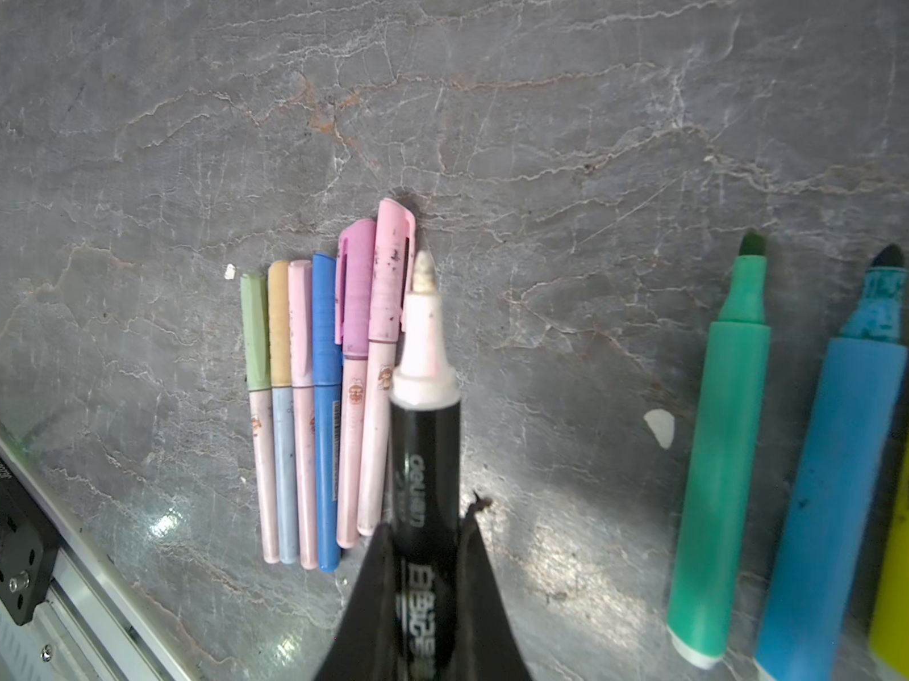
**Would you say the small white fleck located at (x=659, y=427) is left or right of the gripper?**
right

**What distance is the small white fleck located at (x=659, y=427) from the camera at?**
5 inches

